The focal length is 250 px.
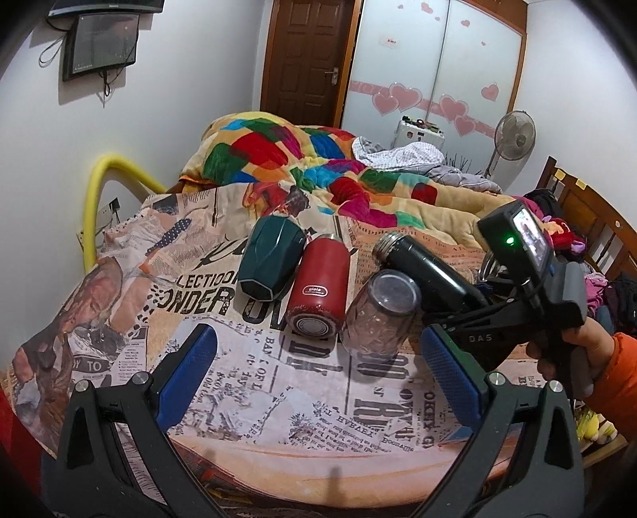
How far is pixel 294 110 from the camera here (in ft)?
7.717

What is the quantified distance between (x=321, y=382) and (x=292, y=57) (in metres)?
2.840

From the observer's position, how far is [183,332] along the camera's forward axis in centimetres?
26.0

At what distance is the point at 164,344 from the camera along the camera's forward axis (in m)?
0.249

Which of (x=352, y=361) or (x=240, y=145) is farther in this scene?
(x=240, y=145)

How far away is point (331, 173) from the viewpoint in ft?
2.503

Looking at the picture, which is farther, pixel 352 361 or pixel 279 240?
pixel 279 240

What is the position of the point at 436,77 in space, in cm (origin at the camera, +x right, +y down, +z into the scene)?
(97.8, -148.4, 144.8)

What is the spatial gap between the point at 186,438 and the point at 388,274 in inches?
9.90

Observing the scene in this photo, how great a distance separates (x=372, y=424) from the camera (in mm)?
190

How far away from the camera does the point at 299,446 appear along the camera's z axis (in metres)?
0.169

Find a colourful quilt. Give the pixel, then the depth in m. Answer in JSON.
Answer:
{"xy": [319, 167], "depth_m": 0.812}

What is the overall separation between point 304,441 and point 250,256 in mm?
200

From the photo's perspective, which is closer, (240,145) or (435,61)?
(240,145)

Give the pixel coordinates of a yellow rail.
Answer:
(92,193)

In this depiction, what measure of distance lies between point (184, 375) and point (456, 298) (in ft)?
0.756

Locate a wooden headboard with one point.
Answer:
[589, 215]

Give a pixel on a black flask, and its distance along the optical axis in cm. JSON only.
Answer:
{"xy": [426, 267], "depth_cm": 23.3}

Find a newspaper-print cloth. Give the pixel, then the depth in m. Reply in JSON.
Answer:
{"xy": [311, 391], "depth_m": 0.212}

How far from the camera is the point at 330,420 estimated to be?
19.2cm

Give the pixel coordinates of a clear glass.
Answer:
[378,317]

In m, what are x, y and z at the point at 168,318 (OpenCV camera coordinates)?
(-0.209, 0.086, 0.287)

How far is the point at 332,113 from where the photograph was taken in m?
2.315
